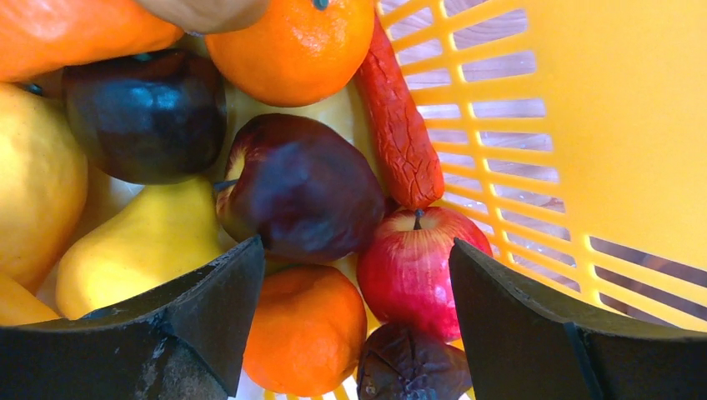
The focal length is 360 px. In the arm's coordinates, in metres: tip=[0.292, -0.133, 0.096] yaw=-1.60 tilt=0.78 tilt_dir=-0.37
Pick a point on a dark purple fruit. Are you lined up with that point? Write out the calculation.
Dark purple fruit: pixel (146, 99)
Going straight down, the gripper lands at: (345, 235)
Gap right in the picture ≈ -0.077 m
Gap up in the picture ≈ 0.057 m
Picture right, in the arm's axes = (cos(yaw), sin(yaw)) = (cos(-1.60), sin(-1.60)) = (-0.029, -1.000)
Picture up, in the arm's axes = (-sin(yaw), cos(yaw)) = (1.000, -0.029)
Move = gap right × picture right + gap up × picture up = -0.077 × (-0.029, -1.000) + 0.057 × (1.000, -0.029) = (0.059, 0.075) m
Target = tip + move = (0.292, -0.133) + (0.059, 0.075) = (0.351, -0.058) m
Distance to move = √(0.059² + 0.075²) = 0.095 m
Lined up (within 0.02 m)? 0.095 ≥ 0.02, so no
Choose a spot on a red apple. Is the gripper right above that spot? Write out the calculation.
Red apple: pixel (403, 262)
Going straight down, the gripper lands at: (345, 235)
Gap right in the picture ≈ 0.033 m
Gap up in the picture ≈ -0.017 m
Picture right, in the arm's axes = (cos(yaw), sin(yaw)) = (cos(-1.60), sin(-1.60)) = (-0.029, -1.000)
Picture up, in the arm's axes = (-sin(yaw), cos(yaw)) = (1.000, -0.029)
Move = gap right × picture right + gap up × picture up = 0.033 × (-0.029, -1.000) + (-0.017) × (1.000, -0.029) = (-0.018, -0.033) m
Target = tip + move = (0.292, -0.133) + (-0.018, -0.033) = (0.274, -0.166) m
Distance to move = √((-0.018)² + (-0.033)²) = 0.038 m
Lined up (within 0.02 m)? 0.038 ≥ 0.02, so no
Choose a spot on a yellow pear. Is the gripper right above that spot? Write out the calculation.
Yellow pear: pixel (155, 242)
Going straight down, the gripper lands at: (345, 235)
Gap right in the picture ≈ -0.080 m
Gap up in the picture ≈ -0.001 m
Picture right, in the arm's axes = (cos(yaw), sin(yaw)) = (cos(-1.60), sin(-1.60)) = (-0.029, -1.000)
Picture up, in the arm's axes = (-sin(yaw), cos(yaw)) = (1.000, -0.029)
Move = gap right × picture right + gap up × picture up = -0.080 × (-0.029, -1.000) + (-0.001) × (1.000, -0.029) = (0.001, 0.080) m
Target = tip + move = (0.292, -0.133) + (0.001, 0.080) = (0.293, -0.053) m
Distance to move = √(0.001² + 0.080²) = 0.080 m
Lined up (within 0.02 m)? 0.080 ≥ 0.02, so no
